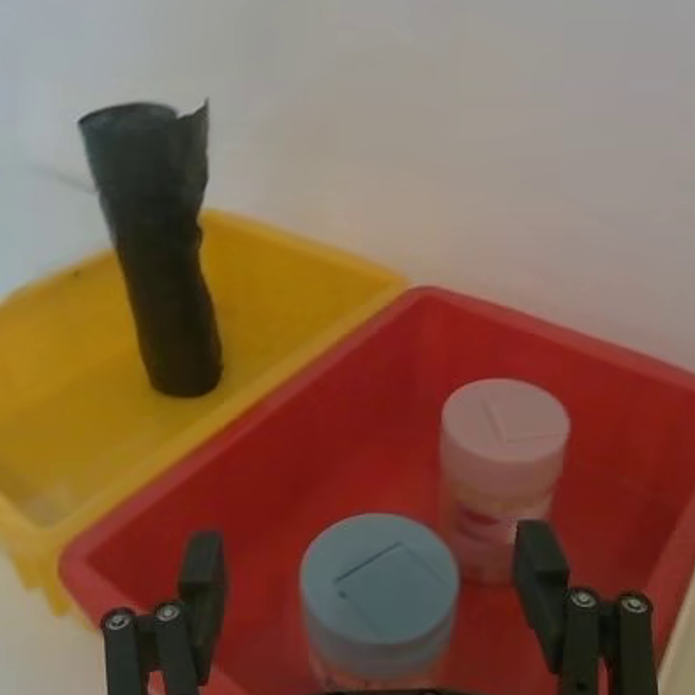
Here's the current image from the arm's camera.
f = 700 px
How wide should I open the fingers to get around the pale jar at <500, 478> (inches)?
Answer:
About 1.8 in
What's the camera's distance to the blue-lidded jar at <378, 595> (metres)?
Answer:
About 0.217 m
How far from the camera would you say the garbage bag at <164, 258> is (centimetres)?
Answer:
About 35.6 cm
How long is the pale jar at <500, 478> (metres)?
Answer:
About 0.091 m
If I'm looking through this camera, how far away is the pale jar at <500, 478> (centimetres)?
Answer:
About 26.9 cm
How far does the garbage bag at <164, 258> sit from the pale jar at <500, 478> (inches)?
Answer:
About 8.0 in
